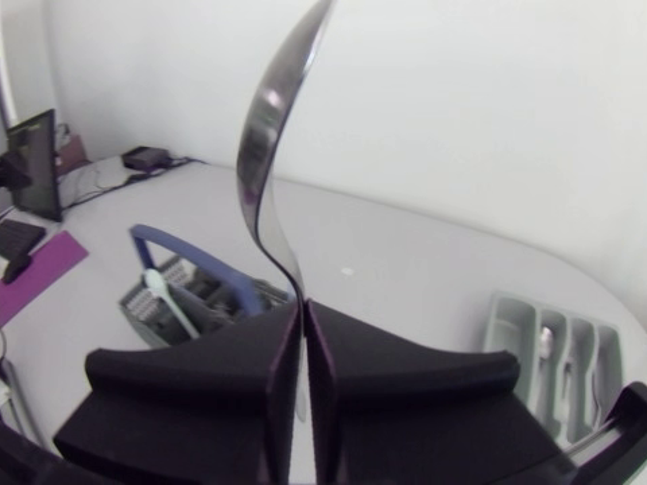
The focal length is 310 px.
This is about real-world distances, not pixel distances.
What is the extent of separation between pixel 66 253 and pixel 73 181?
0.693 metres

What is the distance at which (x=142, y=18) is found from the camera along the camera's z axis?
0.785 metres

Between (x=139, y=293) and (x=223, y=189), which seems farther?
(x=223, y=189)

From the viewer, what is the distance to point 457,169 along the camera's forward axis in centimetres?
64.0

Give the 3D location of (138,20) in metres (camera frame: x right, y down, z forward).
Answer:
(-0.722, -0.870, 0.803)

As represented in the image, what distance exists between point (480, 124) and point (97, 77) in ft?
5.862

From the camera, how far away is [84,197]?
900 millimetres

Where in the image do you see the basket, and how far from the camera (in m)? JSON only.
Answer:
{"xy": [188, 291], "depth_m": 0.383}

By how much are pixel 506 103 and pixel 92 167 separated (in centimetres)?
165.1

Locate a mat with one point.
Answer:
(34,256)

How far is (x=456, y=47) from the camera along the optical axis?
48.8cm

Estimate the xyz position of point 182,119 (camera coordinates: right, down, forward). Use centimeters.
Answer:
(-52.4, -45.9, 99.2)

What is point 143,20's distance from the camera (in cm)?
79.1

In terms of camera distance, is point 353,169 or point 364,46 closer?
point 364,46

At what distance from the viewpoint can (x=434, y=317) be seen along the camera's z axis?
485 millimetres

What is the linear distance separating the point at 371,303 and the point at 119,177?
1.091 metres

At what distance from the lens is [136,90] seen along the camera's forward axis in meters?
1.038

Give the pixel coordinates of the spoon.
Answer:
[270,160]

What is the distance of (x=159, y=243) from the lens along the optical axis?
0.313 meters

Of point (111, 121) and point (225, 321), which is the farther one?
point (111, 121)
